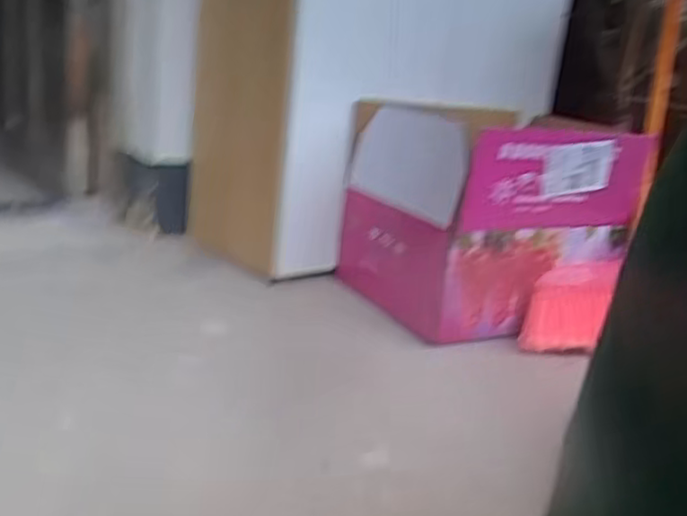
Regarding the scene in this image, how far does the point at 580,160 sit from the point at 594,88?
0.42 m

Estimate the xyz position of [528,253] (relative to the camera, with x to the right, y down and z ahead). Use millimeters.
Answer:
(271, -7, 1043)

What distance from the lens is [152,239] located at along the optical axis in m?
1.27

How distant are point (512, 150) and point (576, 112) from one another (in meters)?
0.51

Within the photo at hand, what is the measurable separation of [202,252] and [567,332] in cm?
62.8

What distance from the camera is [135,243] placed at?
4.111 feet

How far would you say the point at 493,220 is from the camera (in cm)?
98.4

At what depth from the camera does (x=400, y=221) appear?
3.650 feet

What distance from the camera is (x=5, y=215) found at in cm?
127.3

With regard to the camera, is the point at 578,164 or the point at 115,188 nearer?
the point at 578,164

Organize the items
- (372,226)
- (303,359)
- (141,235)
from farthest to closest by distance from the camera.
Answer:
(141,235)
(372,226)
(303,359)

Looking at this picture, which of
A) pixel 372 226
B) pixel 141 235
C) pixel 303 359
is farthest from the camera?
pixel 141 235

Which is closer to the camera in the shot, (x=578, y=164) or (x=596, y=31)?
(x=578, y=164)

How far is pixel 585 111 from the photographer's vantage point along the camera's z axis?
140.0 centimetres

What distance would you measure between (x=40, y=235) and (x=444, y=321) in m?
0.70

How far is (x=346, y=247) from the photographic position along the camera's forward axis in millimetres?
1164

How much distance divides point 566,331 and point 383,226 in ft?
1.02

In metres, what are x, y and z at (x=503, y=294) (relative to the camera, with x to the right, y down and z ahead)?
(0.235, 0.053, 1.047)

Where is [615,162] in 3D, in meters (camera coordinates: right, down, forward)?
(0.411, -0.145, 1.077)

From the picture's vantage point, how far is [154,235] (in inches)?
50.31

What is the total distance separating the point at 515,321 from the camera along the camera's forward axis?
42.44 inches

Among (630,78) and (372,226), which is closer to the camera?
(372,226)

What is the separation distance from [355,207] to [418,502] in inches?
22.81
